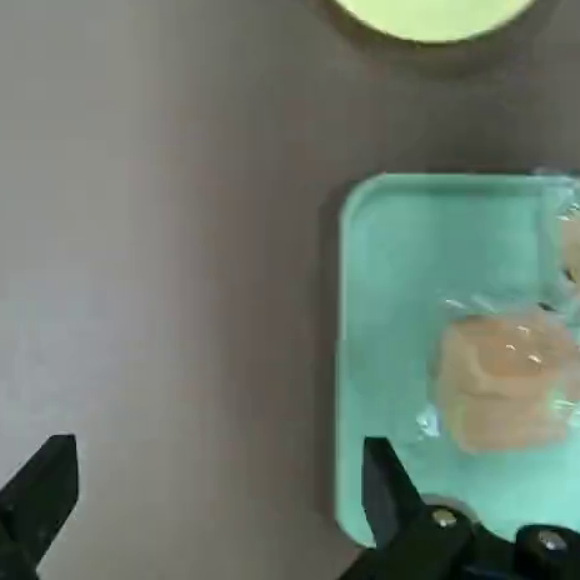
<question>Tell me the horizontal and vertical moves to align the end effector with the yellow plate @ (411, 10). A rough figure will do.</question>
<answer>12 cm to the right and 21 cm up.</answer>
<question>how far to the green tray @ (425, 239) from the fingertips
A rough figure will do.</question>
<answer>About 24 cm.</answer>
<question>10 cm forward along the gripper axis — would that still leave it short of the yellow plate @ (411, 10)? Reply YES or NO.</question>
<answer>YES.</answer>
